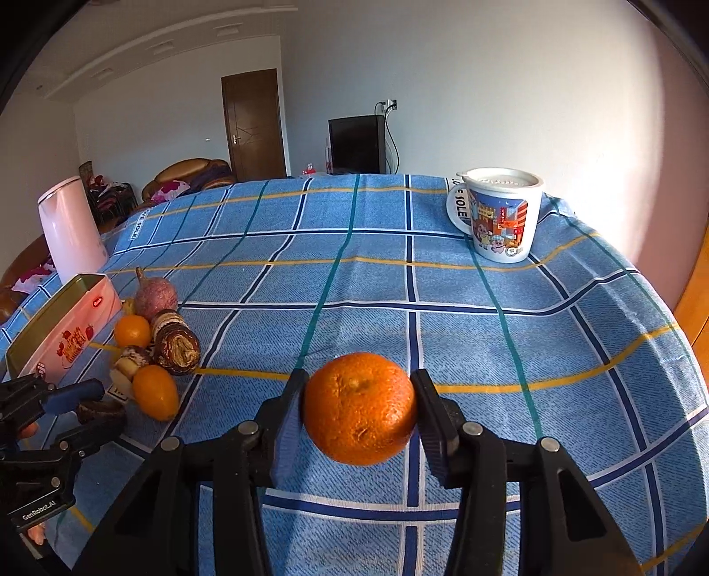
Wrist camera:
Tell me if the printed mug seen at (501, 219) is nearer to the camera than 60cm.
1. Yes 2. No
1
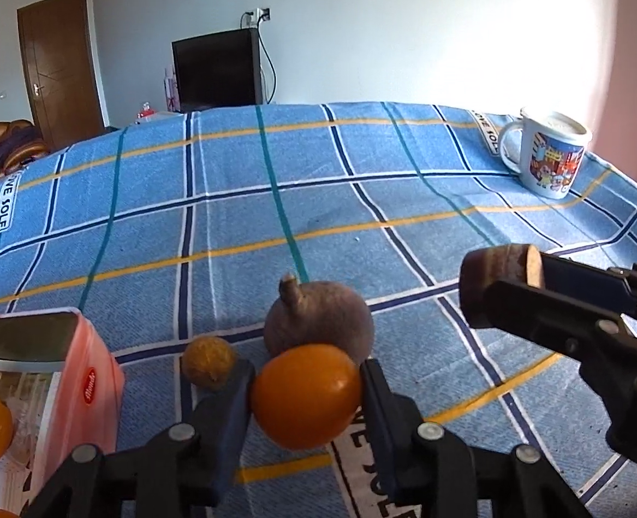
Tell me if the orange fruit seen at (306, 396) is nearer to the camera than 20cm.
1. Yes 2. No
1
